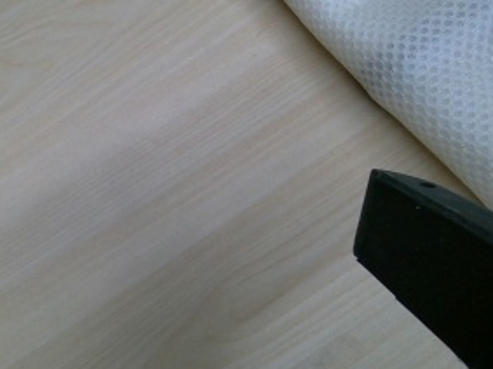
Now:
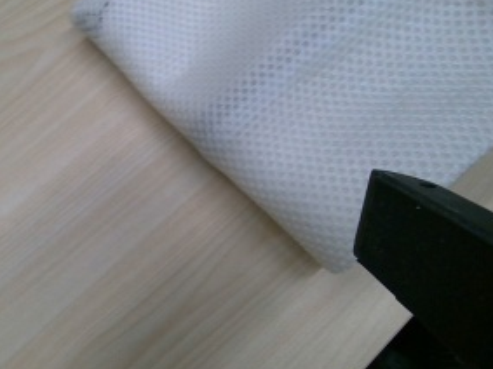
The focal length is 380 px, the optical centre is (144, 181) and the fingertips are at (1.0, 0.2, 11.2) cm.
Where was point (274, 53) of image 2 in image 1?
out of view
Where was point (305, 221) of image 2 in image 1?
out of view
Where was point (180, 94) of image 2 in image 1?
[358, 25]
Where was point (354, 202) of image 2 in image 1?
out of view
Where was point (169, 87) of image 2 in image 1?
[346, 16]
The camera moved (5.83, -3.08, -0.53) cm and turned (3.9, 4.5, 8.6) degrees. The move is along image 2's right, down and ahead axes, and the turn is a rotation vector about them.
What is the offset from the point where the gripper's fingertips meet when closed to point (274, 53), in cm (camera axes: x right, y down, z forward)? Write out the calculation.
In image 1: out of view, so can't triangulate
Estimated depth ≈ 18.6 cm
Right of the camera = (x - centre x) * depth / focal length = (274 - 144) * 18.6 / 380 = 6.4 cm
Down from the camera = (y - centre y) * depth / focal length = (53 - 181) * 18.6 / 380 = -6.3 cm
From the fingertips = (right, down, depth) - fingertips = (6.4, -6.3, 18.6) - (1.0, 0.2, 11.2) = (5.4, -6.5, 7.4) cm
If I closed now, would that point be between the fingertips? no
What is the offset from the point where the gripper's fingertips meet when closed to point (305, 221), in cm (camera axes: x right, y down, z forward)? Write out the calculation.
In image 1: out of view, so can't triangulate
Estimated depth ≈ 16.9 cm
Right of the camera = (x - centre x) * depth / focal length = (305 - 144) * 16.9 / 380 = 7.2 cm
Down from the camera = (y - centre y) * depth / focal length = (221 - 181) * 16.9 / 380 = 1.8 cm
From the fingertips = (right, down, depth) - fingertips = (7.2, 1.8, 16.9) - (1.0, 0.2, 11.2) = (6.2, 1.6, 5.7) cm
If I closed now, would that point be between the fingertips? no
